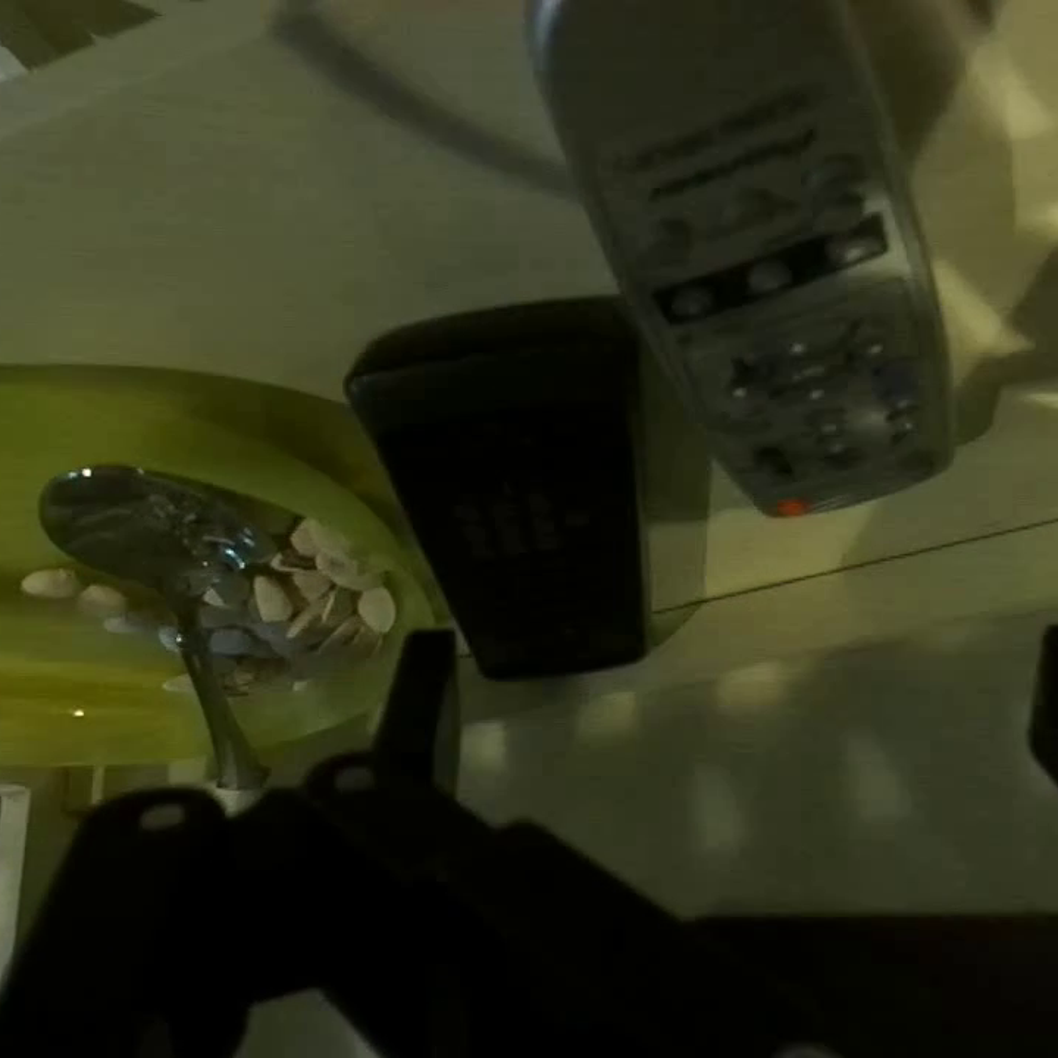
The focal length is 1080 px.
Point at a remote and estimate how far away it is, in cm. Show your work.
Pixel: (714, 105)
Opposite edges: (618, 278), (905, 182)
Size in pixels = √((905 − 618)² + (278 − 182)²) = 303 px
Real size ≈ 3.8 cm
Distance = focal length × real size / size in pixels = 1080 × 3.8 / 303 = 13.5 cm
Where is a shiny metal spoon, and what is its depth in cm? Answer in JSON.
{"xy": [153, 526], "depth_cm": 23.1}
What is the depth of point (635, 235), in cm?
14.0
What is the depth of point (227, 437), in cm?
21.1
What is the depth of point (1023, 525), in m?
0.305
